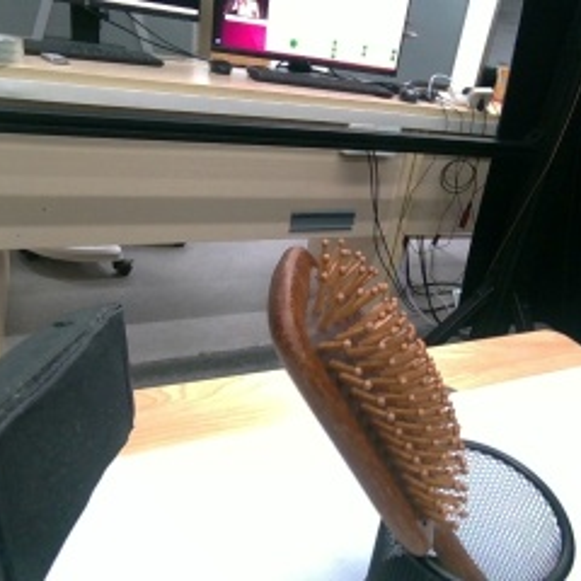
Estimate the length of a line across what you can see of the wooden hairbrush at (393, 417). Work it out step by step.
Real size ≈ 12.3 cm
Endpoints: (288, 251), (459, 521)
Size in pixels = √((459 − 288)² + (521 − 251)²) = 320 px
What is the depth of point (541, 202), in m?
1.372
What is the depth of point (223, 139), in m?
1.007
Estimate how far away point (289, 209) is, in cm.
151.8
